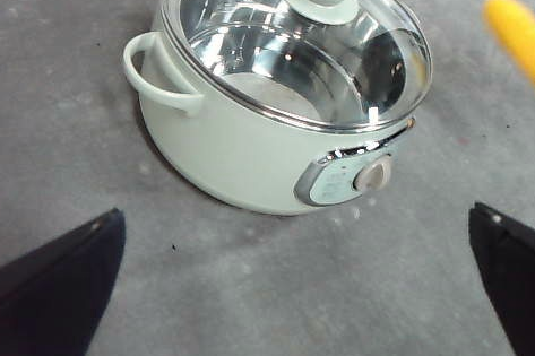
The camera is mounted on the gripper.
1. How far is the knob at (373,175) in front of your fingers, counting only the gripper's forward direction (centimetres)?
25.9 centimetres
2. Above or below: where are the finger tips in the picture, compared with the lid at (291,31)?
Below
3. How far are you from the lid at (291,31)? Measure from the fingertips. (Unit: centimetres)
39.3 centimetres
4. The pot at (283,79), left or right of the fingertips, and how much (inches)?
0.6 inches to the left
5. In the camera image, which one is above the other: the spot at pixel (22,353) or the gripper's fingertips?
The gripper's fingertips
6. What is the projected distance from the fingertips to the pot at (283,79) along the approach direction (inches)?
16.5 inches
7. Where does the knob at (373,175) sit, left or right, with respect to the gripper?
Right
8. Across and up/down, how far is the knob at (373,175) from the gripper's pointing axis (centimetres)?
6.2 centimetres to the right, 11.7 centimetres down
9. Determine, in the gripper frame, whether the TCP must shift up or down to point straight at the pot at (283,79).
Down
